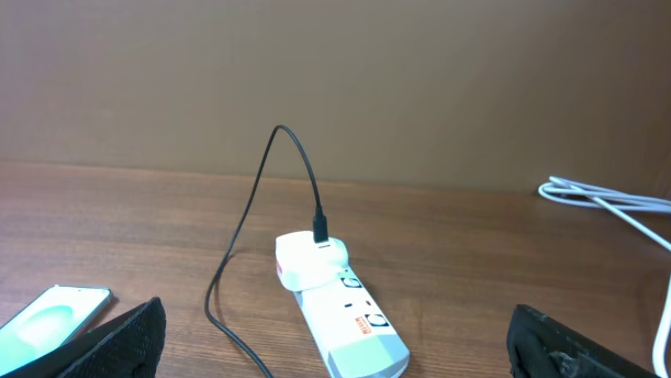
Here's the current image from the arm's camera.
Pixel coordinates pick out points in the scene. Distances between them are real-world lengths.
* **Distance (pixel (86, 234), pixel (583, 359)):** 54.7 cm
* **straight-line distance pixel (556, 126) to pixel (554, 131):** 0.8 cm
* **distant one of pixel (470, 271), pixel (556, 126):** pixel (556, 126)
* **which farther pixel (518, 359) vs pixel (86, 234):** pixel (86, 234)
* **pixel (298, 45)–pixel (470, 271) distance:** 41.7 cm
